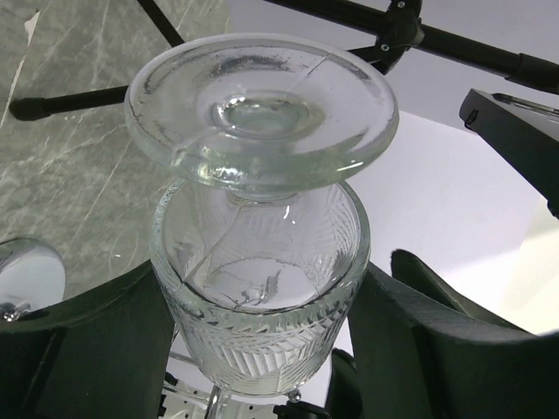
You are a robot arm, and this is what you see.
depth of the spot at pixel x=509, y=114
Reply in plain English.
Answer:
Seen from the camera, the spot at pixel x=509, y=114 lies at a depth of 35.7 cm.
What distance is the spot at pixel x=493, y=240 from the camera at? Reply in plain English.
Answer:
The estimated depth of the spot at pixel x=493, y=240 from the camera is 90.8 cm.
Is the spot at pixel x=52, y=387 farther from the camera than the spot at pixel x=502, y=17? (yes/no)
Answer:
No.
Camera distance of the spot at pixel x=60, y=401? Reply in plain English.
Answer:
By my estimate, the spot at pixel x=60, y=401 is 6.3 cm from the camera.
